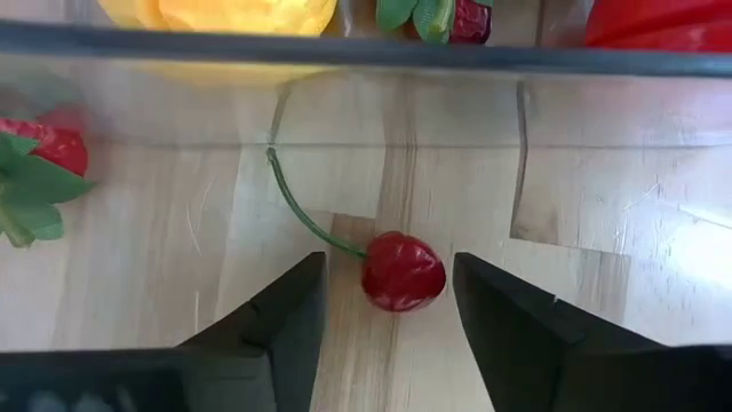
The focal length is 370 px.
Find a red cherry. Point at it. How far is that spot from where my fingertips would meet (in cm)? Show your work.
Where the fingertips would meet: pixel (401, 269), depth ≈ 10.9 cm
Red cherry: pixel (403, 280), depth ≈ 10.3 cm
Ahead = object depth − fingertip depth = 10.3 − 10.9 = -0.6 cm
Right of the fingertips ≈ 0.0 cm
Down from the fingertips ≈ 0.2 cm
Straight-line distance = √(ahead² + right² + down²) = √((-0.6)² + 0.0² + 0.2²) = 0.6 cm
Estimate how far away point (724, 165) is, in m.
0.13
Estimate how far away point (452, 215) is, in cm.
11.9
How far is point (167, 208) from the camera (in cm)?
11.0
